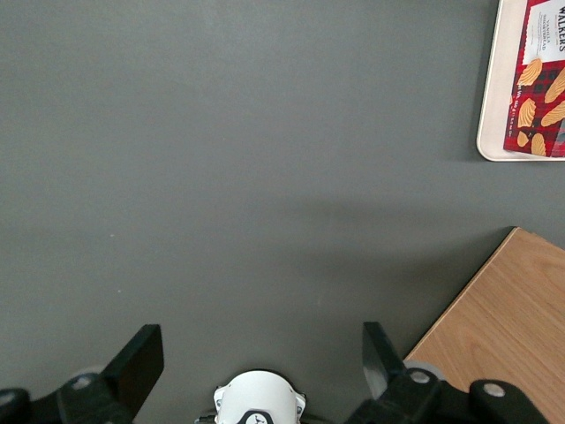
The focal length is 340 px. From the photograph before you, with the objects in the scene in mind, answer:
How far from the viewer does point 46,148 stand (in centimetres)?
55.4

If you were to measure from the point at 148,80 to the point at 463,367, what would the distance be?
652 mm

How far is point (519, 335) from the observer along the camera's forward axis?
1.540ft

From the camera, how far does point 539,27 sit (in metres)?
0.46

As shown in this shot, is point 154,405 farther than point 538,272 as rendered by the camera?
Yes

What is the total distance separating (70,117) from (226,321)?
0.44m

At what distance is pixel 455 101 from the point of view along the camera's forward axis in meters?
0.52

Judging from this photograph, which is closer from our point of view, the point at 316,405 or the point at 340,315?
the point at 340,315

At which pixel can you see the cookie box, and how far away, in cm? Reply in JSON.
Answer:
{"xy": [541, 80], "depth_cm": 46.9}

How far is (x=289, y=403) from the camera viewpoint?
66.6 cm

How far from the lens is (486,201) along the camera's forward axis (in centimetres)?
56.4

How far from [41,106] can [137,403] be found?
0.58 metres

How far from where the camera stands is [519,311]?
19.18 inches

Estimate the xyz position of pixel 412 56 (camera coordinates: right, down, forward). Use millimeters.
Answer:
(187, -233, 497)

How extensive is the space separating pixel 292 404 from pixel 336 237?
35.2 centimetres

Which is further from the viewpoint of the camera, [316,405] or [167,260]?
[316,405]

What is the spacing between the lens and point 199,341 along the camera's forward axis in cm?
67.0

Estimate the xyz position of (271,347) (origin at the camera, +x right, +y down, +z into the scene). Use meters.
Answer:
(-0.027, 0.257, 0.670)
